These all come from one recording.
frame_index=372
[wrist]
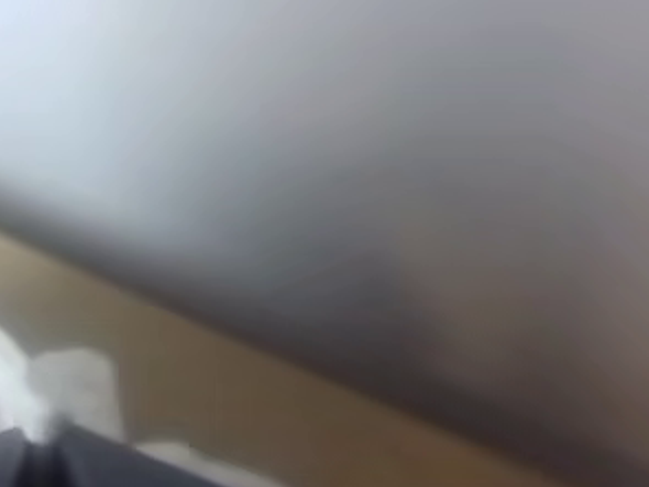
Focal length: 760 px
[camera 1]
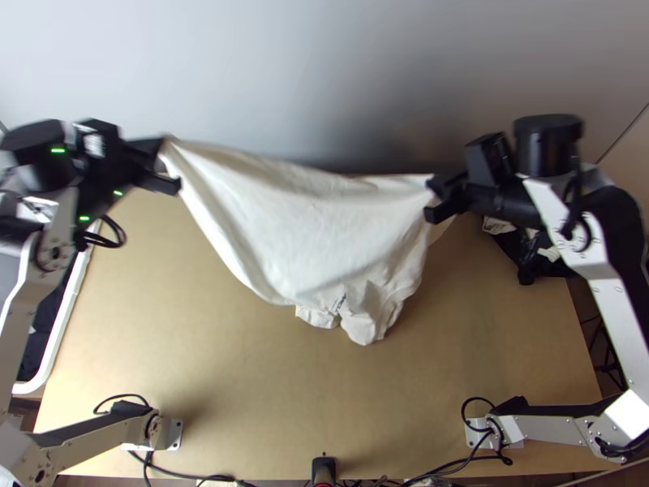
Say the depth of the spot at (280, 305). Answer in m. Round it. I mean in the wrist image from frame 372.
0.71 m
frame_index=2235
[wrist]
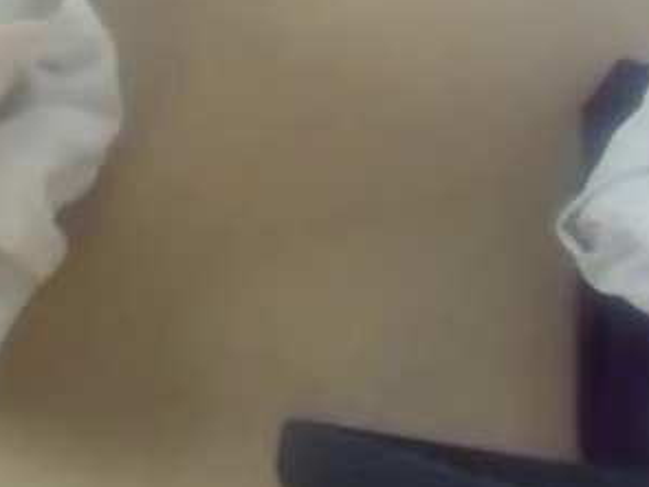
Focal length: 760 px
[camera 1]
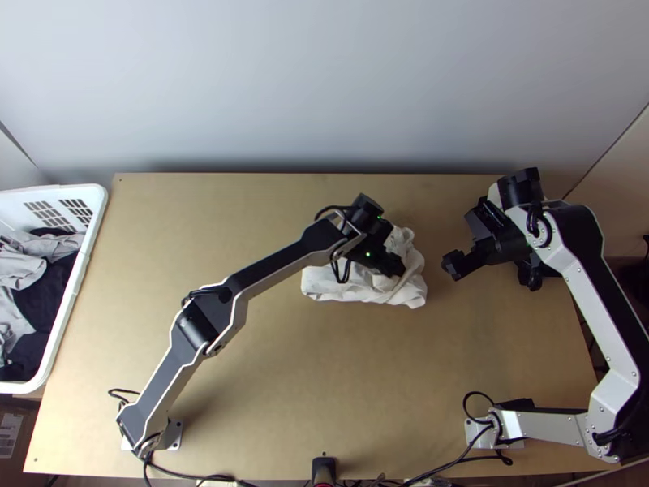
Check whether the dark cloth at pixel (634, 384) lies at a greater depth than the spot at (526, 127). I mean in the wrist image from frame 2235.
No
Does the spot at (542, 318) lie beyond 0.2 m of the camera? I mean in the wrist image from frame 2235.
Yes
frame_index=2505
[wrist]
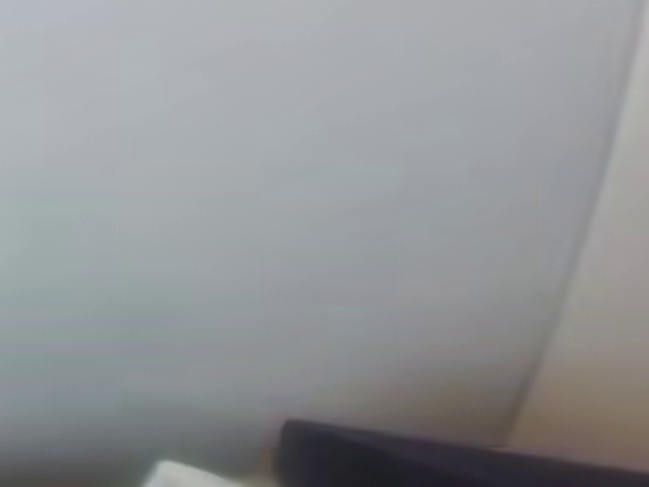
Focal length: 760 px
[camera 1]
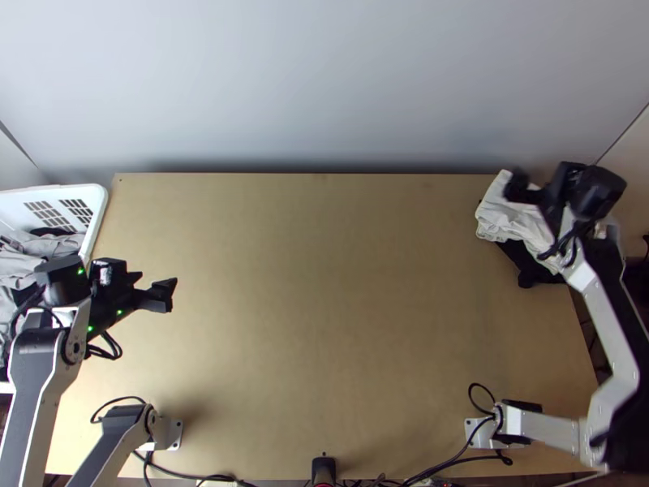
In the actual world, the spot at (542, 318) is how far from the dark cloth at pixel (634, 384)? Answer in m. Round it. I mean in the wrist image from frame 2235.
0.06 m
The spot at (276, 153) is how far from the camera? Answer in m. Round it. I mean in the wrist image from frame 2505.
0.49 m
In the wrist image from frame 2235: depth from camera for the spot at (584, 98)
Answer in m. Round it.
0.38 m
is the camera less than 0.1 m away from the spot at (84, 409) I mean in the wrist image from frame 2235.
No
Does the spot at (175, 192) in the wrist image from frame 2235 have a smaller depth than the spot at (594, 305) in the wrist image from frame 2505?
Yes
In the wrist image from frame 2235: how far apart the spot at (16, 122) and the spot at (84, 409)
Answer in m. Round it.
0.12 m
